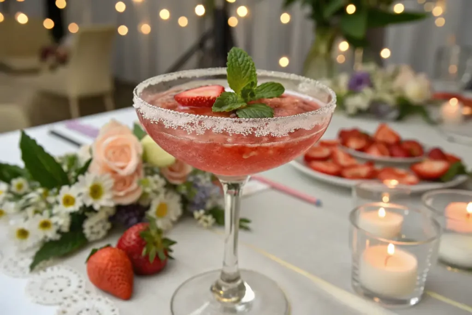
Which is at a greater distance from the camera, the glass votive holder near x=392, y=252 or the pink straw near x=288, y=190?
the pink straw
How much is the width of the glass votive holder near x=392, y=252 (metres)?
about 0.068 metres
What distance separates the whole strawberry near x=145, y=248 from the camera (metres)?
about 0.477 metres
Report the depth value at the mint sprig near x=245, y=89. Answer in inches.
about 17.4 inches
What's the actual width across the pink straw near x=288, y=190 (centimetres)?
about 0.6 centimetres
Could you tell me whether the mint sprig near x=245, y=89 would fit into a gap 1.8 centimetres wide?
no
